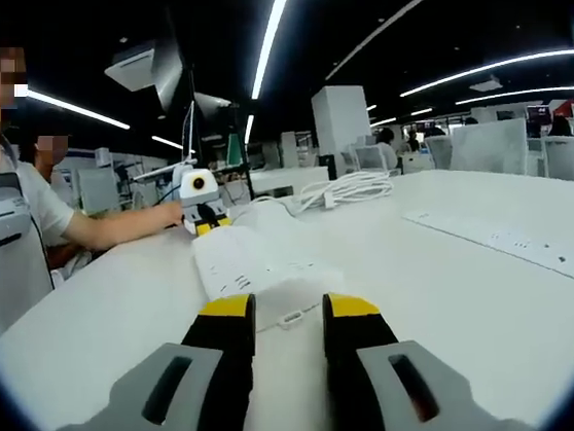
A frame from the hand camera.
The picture puts the surface at (x=309, y=131) at a depth of 5.52 m.
The surface at (x=129, y=193) sits 4.48 m from the camera.
Between the surface at (x=388, y=288) and the surface at (x=237, y=40), the more distant from the lens is the surface at (x=237, y=40).
